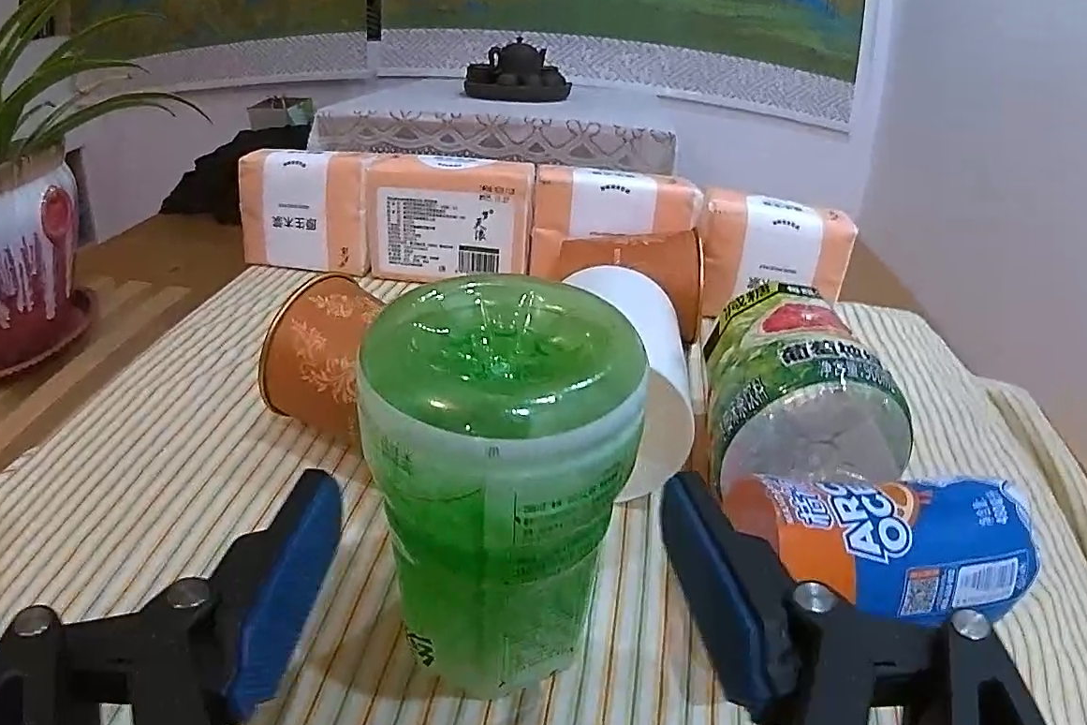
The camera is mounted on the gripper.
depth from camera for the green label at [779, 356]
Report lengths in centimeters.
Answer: The depth is 19.7 cm.
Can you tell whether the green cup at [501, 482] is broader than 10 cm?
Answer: No.
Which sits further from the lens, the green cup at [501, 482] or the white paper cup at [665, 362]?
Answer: My answer is the white paper cup.
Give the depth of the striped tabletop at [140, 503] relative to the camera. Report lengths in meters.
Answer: 0.214 m, roughly.
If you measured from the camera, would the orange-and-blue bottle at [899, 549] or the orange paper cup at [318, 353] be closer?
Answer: I'd say the orange-and-blue bottle.
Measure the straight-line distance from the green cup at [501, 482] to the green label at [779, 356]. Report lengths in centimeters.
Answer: 14.0 cm or so.
